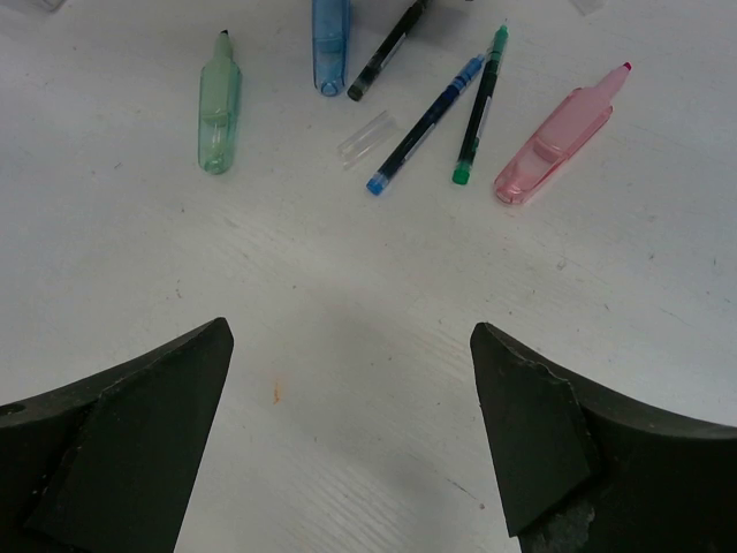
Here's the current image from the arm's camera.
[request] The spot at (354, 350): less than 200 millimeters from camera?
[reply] No.
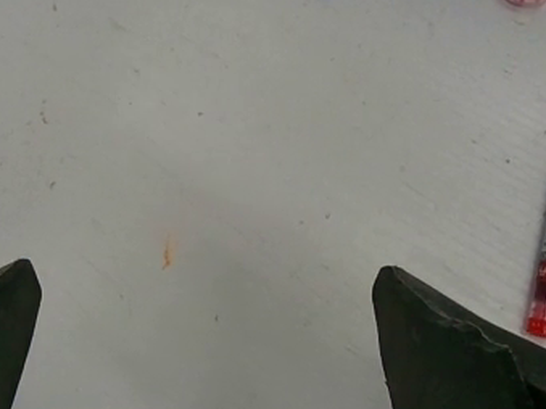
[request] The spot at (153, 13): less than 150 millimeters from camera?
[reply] No.
